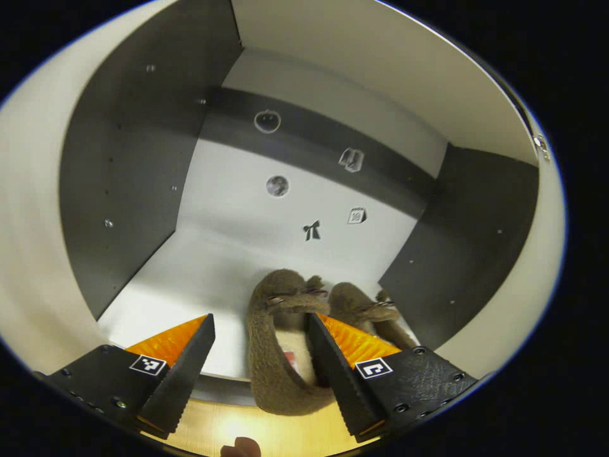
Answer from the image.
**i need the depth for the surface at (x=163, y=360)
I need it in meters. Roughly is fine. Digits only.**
0.06

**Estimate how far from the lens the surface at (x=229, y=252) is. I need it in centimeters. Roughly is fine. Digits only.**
39

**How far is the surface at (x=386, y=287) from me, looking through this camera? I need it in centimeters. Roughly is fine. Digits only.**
48

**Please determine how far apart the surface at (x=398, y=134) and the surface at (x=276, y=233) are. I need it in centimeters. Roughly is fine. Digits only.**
35

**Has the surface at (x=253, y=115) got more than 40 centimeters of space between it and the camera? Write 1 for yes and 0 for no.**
0

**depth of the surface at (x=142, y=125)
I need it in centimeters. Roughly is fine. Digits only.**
12

